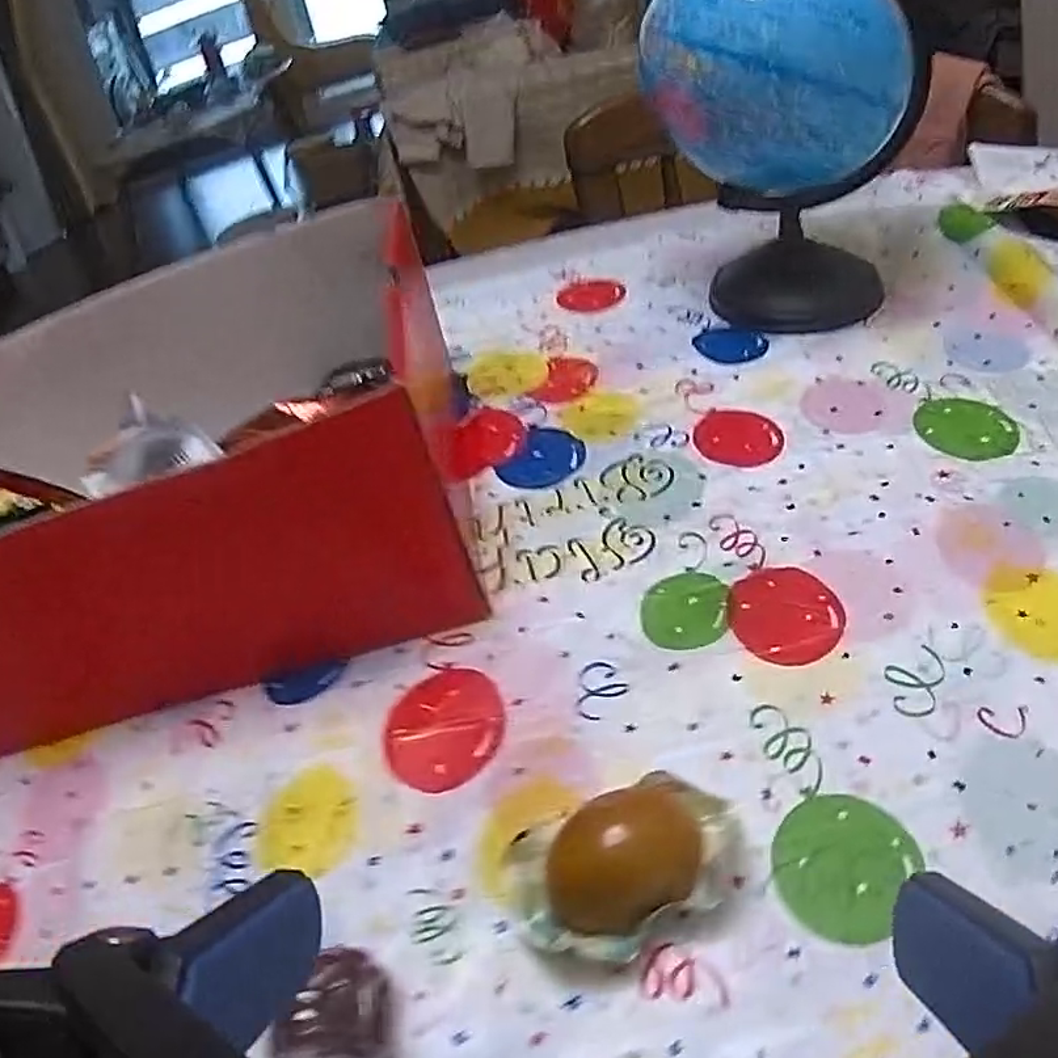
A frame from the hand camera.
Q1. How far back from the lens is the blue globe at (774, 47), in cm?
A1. roughly 36.1 centimetres

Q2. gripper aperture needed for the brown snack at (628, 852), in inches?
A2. roughly 1.8 inches

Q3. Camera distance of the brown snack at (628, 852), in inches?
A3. roughly 10.1 inches

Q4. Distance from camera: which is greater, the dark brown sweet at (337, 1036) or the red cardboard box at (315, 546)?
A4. the red cardboard box

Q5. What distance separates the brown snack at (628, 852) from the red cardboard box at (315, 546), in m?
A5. roughly 0.154 metres

